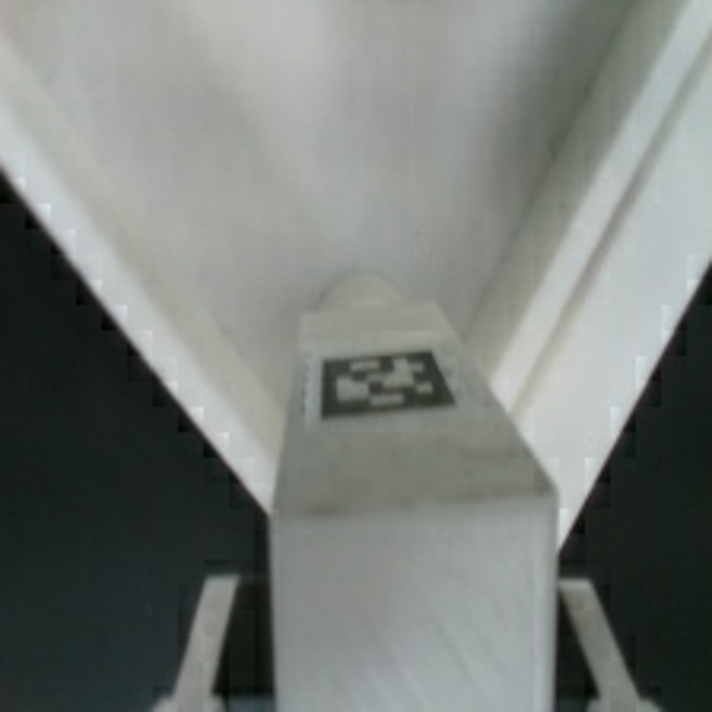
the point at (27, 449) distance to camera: 13.9cm
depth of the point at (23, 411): 13.8cm
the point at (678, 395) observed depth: 15.0cm
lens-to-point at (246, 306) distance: 13.6cm
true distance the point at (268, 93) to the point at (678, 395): 12.8cm
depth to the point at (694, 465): 15.4cm
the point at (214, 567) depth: 14.8cm
